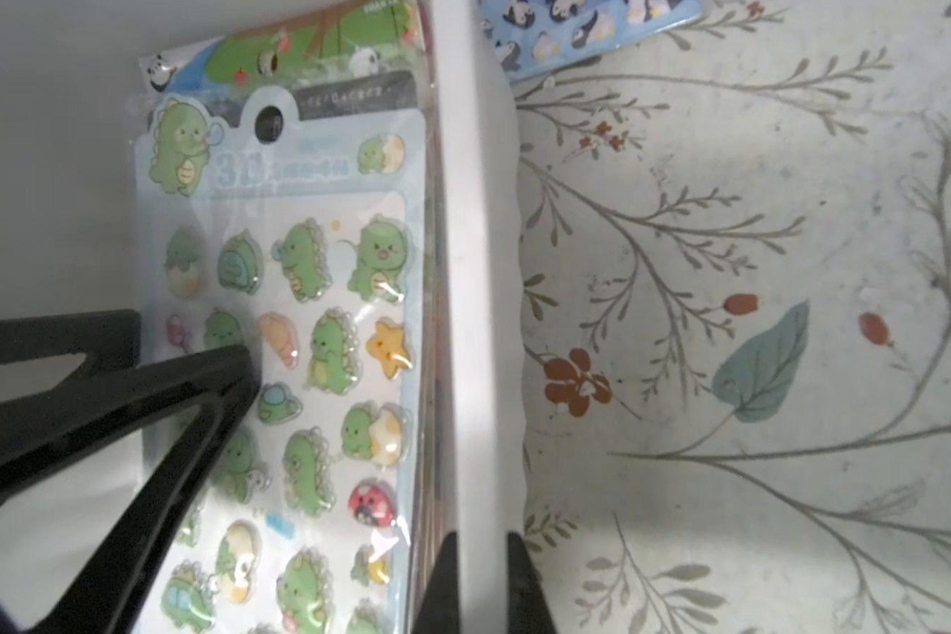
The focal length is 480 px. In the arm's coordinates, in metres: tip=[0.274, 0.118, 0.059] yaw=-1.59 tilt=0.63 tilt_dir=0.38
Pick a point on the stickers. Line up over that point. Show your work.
Stickers: at (301, 329)
Where the gripper would land: (491, 562)
Gap right in the image: about -0.047 m
Gap up in the image: about 0.042 m
Image right, in the arm's axes = (cos(yaw), sin(yaw)) = (cos(-1.59), sin(-1.59)) = (-0.019, -1.000)
Image up, in the arm's axes = (-sin(yaw), cos(yaw)) = (1.000, -0.019)
Move = gap right * image right + gap up * image up = -0.047 * (-0.019, -1.000) + 0.042 * (1.000, -0.019) = (0.043, 0.046) m
Target = tip + move = (0.274, 0.118) + (0.043, 0.046) = (0.317, 0.164) m
Distance to move = sqrt(0.043^2 + 0.046^2) = 0.063 m
Lined up before moving (within 0.02 m)? 0.063 >= 0.02, so no
